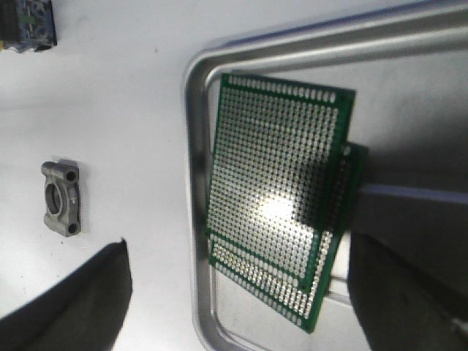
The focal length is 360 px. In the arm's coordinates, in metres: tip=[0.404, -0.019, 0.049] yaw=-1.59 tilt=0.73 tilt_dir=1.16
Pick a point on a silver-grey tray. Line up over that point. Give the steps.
Silver-grey tray: pixel (402, 56)
Going straight down, the gripper lands at: (300, 237)
Gap right in the image ~ 0.037 m
Gap up in the image ~ 0.065 m
Image right, in the arm's axes = (cos(yaw), sin(yaw)) = (cos(-1.59), sin(-1.59)) = (-0.019, -1.000)
Image up, in the arm's axes = (-sin(yaw), cos(yaw)) = (1.000, -0.019)
Move = gap right * image right + gap up * image up = 0.037 * (-0.019, -1.000) + 0.065 * (1.000, -0.019) = (0.064, -0.038) m
Goal = tip + move = (0.404, -0.019) + (0.064, -0.038) = (0.468, -0.057) m
Length of the move = sqrt(0.064**2 + (-0.038)**2) = 0.074 m
Already lined up (within 0.02 m)? 0.074 >= 0.02, so no
